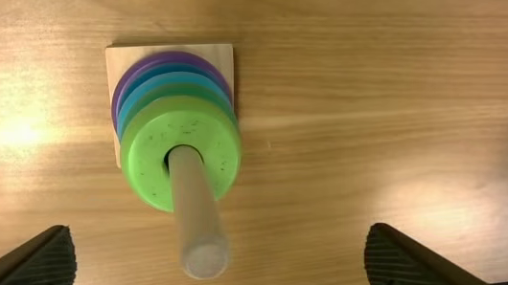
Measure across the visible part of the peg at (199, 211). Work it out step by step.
True size ≈ 1.3 cm
Edge pixels: (175, 215), (217, 209)
Size in the image = √((217 − 175)² + (215 − 209)²) = 42 px
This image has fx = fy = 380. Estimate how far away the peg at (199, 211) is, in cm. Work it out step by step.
Depth = focal length × true size ÷ size in the image = 380 × 1.3 ÷ 42 = 11.8 cm
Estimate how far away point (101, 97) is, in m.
0.27
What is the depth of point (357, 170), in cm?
31.7
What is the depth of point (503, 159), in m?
0.34
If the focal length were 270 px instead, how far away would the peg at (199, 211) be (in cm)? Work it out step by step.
Depth = focal length × true size ÷ size in the image = 270 × 1.3 ÷ 42 = 8.4 cm
